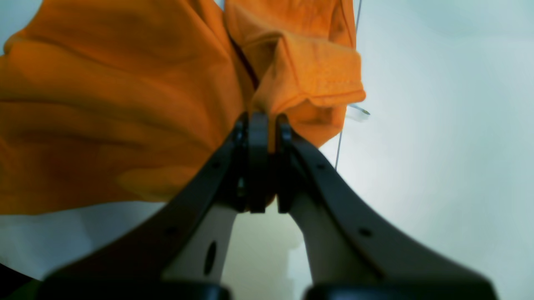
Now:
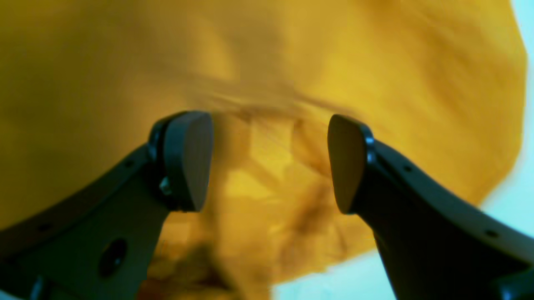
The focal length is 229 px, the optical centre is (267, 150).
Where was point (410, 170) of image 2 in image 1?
on the gripper
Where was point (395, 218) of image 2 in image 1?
on the gripper
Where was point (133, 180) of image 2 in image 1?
on the gripper
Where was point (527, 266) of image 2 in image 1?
on the gripper
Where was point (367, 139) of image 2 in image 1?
on the gripper
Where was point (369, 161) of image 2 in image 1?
on the gripper
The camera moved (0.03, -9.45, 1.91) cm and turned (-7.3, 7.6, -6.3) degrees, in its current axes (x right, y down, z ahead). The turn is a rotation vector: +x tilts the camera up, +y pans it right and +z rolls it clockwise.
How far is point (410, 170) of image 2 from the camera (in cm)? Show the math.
In image 1: it moves with the camera, so can't triangulate
Estimated depth: about 7.0 cm
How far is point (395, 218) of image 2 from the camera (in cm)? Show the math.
In image 1: it moves with the camera, so can't triangulate
Estimated depth: about 6.9 cm
